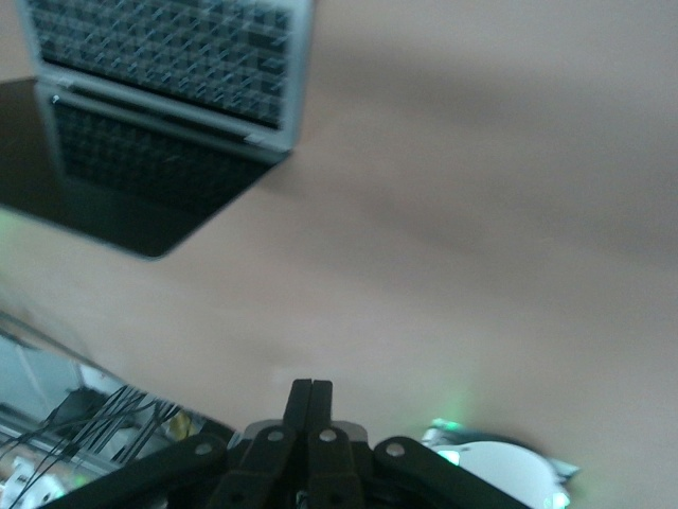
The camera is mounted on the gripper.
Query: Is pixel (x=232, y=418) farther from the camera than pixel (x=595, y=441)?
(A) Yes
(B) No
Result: A
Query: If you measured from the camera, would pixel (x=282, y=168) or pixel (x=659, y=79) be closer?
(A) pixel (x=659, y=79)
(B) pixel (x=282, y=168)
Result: A
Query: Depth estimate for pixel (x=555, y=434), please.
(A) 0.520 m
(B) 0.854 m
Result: A
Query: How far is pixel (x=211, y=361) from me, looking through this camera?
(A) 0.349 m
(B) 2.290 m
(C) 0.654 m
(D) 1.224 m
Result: C
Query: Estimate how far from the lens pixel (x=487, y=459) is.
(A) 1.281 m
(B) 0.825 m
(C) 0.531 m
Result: C
